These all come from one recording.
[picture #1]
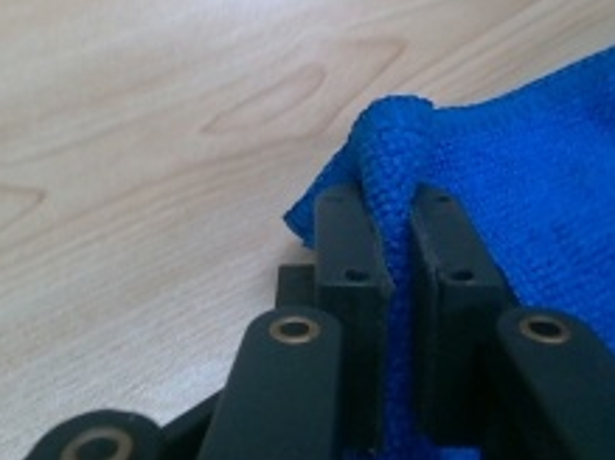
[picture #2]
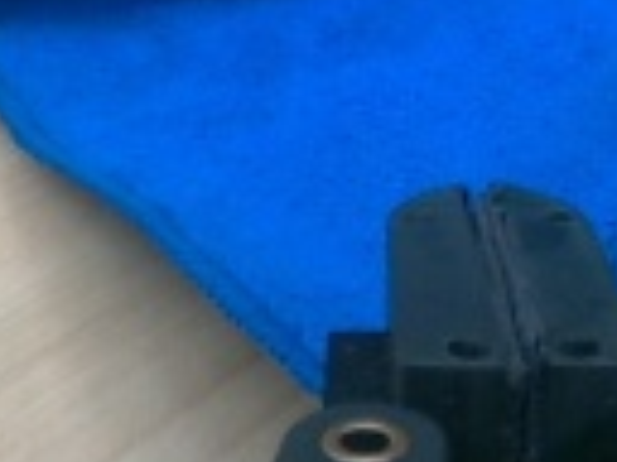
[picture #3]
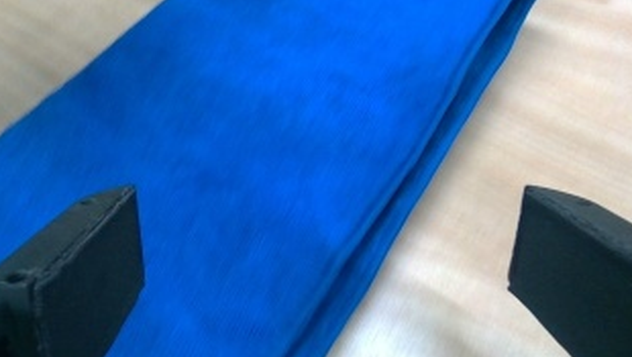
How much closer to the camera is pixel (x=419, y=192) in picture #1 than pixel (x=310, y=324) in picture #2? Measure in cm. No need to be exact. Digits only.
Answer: 6
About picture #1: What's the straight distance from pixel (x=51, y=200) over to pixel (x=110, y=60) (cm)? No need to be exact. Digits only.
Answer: 4
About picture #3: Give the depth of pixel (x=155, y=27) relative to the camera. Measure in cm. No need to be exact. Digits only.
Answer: 20
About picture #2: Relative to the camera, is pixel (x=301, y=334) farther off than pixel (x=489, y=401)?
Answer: Yes.
